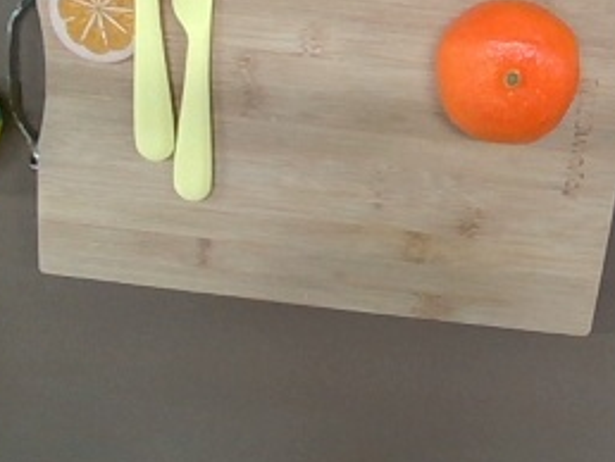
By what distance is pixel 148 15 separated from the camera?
1.645 feet

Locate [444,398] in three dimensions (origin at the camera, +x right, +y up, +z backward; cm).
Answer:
(8.7, -10.5, -57.7)

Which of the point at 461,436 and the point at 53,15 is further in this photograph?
the point at 461,436

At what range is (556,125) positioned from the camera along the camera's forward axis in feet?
1.50

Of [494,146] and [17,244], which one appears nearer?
[494,146]

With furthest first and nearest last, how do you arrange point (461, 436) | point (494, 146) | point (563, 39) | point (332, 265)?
point (461, 436) → point (332, 265) → point (494, 146) → point (563, 39)

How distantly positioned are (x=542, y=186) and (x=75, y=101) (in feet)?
0.87

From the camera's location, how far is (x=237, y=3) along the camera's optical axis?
19.69 inches

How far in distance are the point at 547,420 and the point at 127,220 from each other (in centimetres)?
28.4

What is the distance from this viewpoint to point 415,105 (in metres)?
0.51

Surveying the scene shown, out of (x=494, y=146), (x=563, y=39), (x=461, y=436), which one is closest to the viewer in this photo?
(x=563, y=39)

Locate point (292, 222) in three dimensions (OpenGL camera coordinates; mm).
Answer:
(-7, 5, -539)

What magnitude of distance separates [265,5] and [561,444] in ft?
1.07

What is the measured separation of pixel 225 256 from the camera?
1.811 feet

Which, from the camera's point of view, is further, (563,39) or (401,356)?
(401,356)

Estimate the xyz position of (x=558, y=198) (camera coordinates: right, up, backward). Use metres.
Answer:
(0.144, 0.018, -0.513)

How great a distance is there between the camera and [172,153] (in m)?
0.53

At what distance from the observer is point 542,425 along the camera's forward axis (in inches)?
22.62

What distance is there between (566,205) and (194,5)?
23.3cm

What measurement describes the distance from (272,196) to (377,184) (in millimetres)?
61

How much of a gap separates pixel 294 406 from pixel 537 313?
16.4 cm

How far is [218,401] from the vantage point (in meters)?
0.60

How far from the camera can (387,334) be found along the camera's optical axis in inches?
22.33
